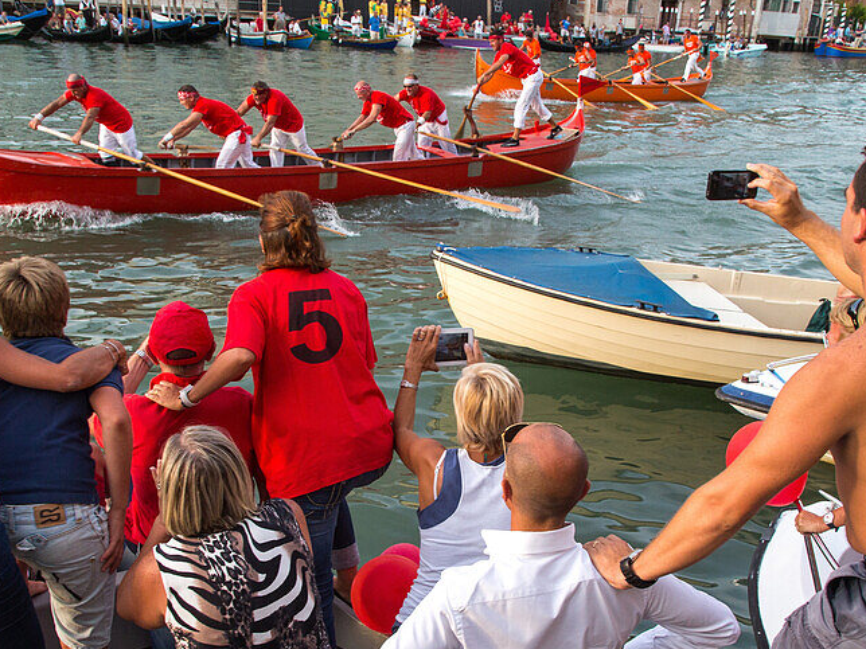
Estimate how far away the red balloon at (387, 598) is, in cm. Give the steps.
Edges: (400, 555), (368, 628)
Physical span ≈ 26.5 cm
Span in the image = √((400 − 368)² + (628 − 555)²) = 80 px
Focal length ≈ 890 px
Distance from the camera = focal length × physical span ÷ span in the image = 890 × 26.5 ÷ 80 = 294.8 cm
